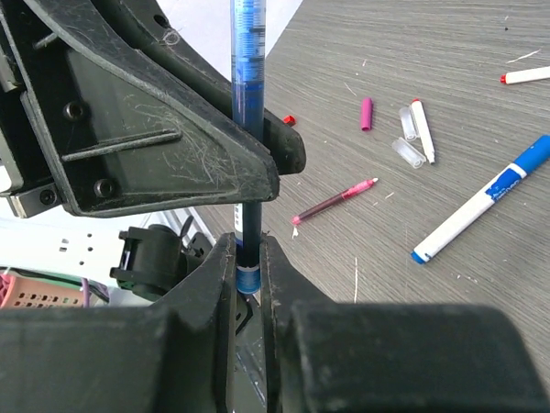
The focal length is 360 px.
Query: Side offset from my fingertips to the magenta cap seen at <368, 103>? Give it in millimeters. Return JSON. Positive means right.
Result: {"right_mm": 144}
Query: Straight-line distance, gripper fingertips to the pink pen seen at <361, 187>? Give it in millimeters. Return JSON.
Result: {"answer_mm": 283}
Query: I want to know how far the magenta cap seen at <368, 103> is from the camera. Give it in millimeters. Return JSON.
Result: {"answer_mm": 437}
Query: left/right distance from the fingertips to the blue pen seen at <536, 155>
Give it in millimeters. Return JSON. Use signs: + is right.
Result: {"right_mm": 229}
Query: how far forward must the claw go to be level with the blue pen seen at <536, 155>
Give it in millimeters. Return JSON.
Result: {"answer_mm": 125}
